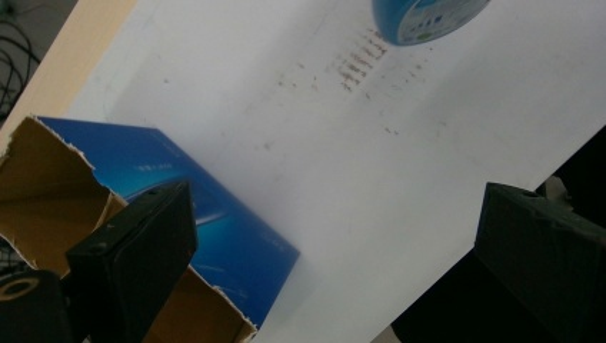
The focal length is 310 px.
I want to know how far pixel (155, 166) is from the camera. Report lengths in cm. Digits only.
32

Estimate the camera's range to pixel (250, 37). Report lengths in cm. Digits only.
37

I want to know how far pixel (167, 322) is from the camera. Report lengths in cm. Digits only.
30

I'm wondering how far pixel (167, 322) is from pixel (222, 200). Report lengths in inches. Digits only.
5

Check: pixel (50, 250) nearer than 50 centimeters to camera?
Yep

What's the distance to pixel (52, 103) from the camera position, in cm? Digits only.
43

